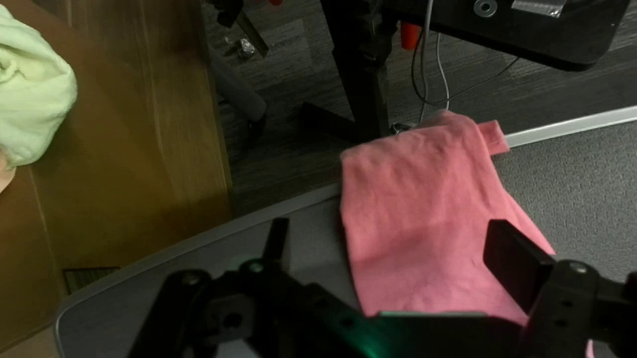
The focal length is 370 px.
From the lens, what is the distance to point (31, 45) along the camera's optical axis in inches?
15.79

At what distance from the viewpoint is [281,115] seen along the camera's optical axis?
1454mm

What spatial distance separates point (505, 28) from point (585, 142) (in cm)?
17.8

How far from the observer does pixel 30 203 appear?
37.2cm

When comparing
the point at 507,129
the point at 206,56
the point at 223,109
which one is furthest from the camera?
the point at 223,109

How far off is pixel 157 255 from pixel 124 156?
1.234 ft

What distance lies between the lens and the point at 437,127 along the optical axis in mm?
208

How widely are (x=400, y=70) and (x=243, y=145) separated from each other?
0.675 m

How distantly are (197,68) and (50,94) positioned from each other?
0.311 meters

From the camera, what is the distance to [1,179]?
0.379m

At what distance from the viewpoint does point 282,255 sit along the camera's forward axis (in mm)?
128

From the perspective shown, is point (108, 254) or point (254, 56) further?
point (254, 56)

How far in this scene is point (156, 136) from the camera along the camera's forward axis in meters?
0.673

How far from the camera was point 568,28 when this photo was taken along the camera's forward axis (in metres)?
0.311

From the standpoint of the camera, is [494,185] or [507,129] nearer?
[494,185]

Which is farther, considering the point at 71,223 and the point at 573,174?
the point at 71,223

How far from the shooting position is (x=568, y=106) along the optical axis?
123.8 cm

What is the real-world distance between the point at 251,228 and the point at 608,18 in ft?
1.108

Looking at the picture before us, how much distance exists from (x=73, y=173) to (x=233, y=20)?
0.282 metres

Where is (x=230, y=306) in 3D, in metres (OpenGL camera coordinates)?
(-0.027, -0.038, -0.111)

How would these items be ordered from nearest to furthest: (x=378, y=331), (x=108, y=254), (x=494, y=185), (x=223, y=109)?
(x=378, y=331) → (x=494, y=185) → (x=108, y=254) → (x=223, y=109)

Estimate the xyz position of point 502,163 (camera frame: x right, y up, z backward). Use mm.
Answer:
(98, 9, -197)

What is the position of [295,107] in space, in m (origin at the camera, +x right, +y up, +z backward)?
(-0.098, 0.292, -1.446)
